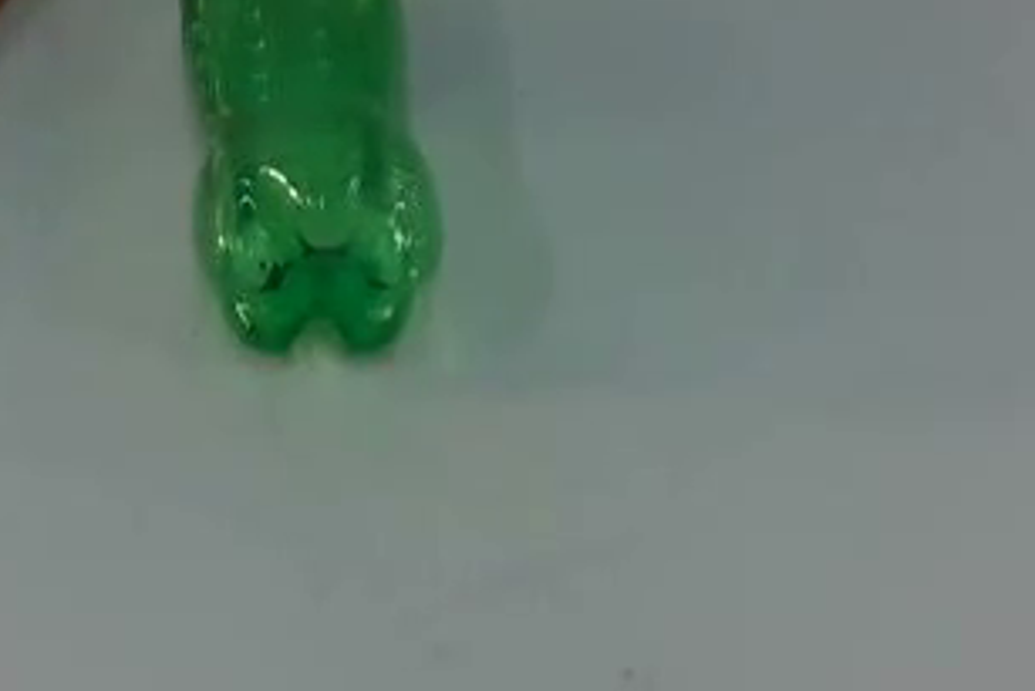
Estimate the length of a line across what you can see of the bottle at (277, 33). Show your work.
Actual size ≈ 5.6 cm
Edges: (188, 40), (403, 25)
Apparent size = √((403 - 188)² + (40 - 25)²) = 216 px
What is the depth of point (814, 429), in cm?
49.1
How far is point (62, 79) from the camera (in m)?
0.587
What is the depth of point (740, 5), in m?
0.596
